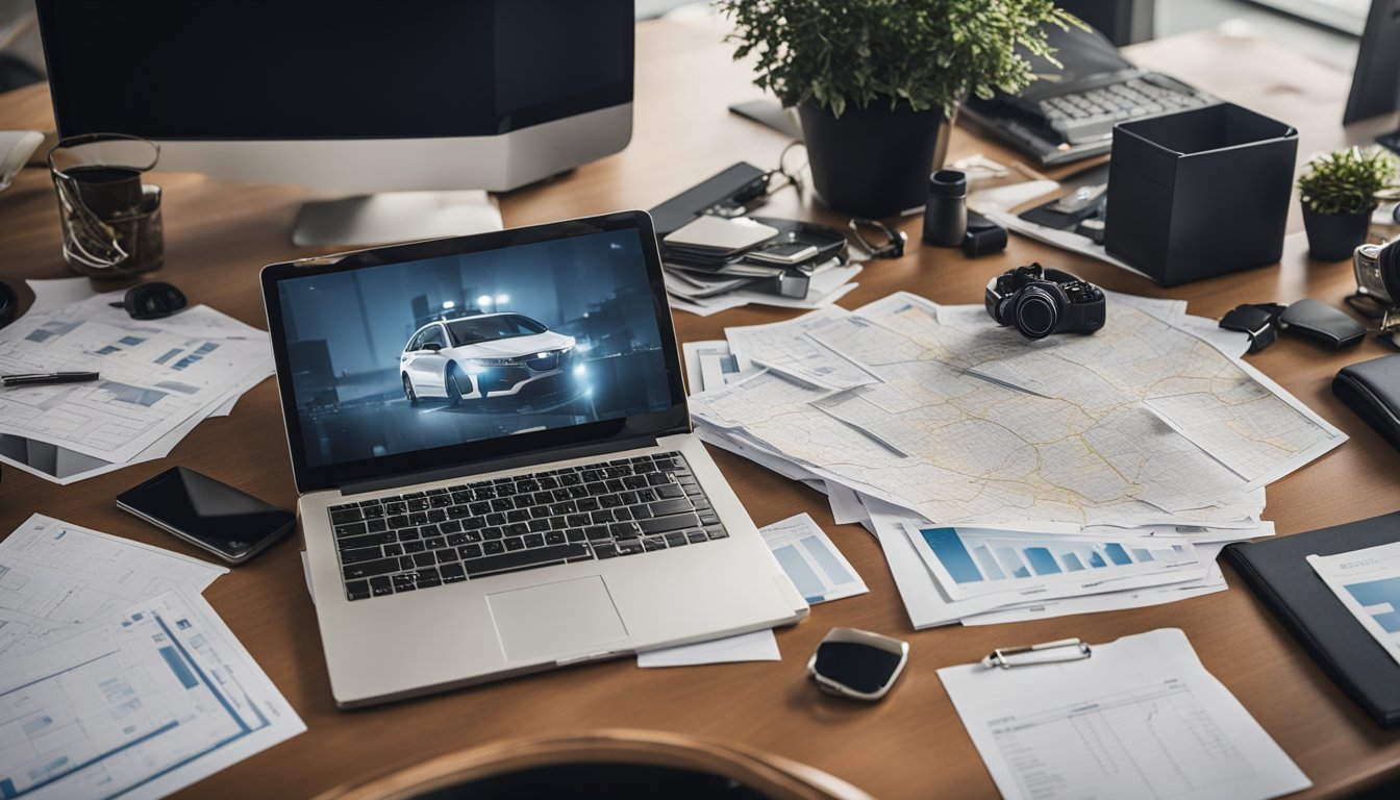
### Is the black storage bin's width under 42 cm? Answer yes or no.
Yes

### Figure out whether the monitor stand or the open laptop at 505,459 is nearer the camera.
The open laptop

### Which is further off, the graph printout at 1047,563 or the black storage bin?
The black storage bin

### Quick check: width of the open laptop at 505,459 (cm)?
36 cm

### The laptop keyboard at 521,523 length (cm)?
27 cm

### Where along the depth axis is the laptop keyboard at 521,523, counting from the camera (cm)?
125 cm

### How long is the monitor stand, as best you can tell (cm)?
21 cm

